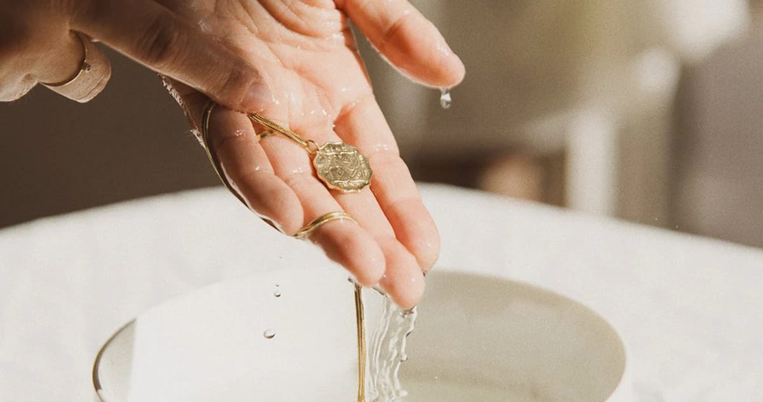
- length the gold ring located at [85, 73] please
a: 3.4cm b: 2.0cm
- b
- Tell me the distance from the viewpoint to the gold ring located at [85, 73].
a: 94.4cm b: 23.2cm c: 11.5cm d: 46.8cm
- d
